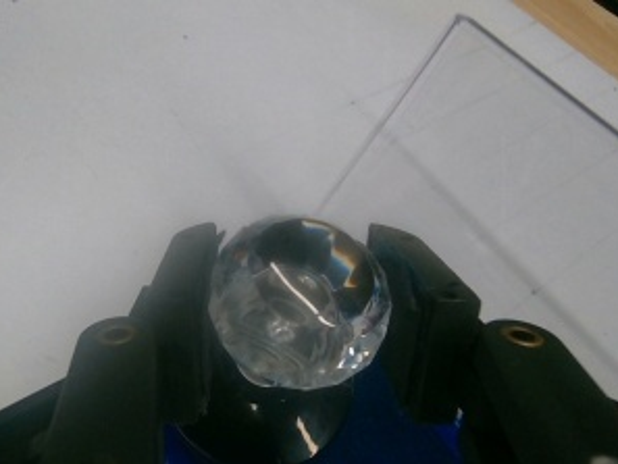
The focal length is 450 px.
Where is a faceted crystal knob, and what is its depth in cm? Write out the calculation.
Position in the image: (300, 300)
Edges: (300, 219), (300, 388)
Size in the image = 388 - 219 = 169 px
True size ≈ 3.4 cm
Distance = focal length × true size / size in the image = 450 × 3.4 / 169 = 9.1 cm
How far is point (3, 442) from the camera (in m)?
0.062
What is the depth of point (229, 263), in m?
0.094
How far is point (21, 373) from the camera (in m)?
0.151
